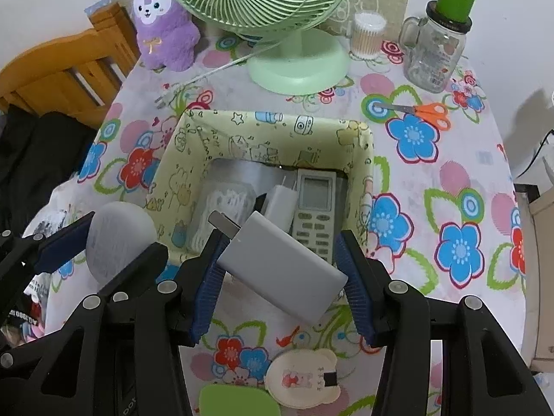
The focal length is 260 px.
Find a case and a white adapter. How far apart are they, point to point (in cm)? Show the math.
Case: pixel (120, 241), depth ≈ 12.1 cm
White adapter: pixel (280, 200), depth ≈ 25.8 cm
Difference in the image plane ≈ 8.8 cm
Depth difference = 25.8 - 12.1 = 13.7 cm
Total distance = √(difference in the image plane² + depth difference²) = √(8.8² + 13.7²) = 16.3 cm
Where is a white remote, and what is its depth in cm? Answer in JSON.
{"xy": [315, 209], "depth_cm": 27.8}
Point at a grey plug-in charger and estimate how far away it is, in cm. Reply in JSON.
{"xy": [280, 264], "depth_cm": 9.3}
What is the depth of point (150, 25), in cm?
36.6
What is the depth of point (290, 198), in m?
0.26
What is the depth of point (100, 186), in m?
0.35
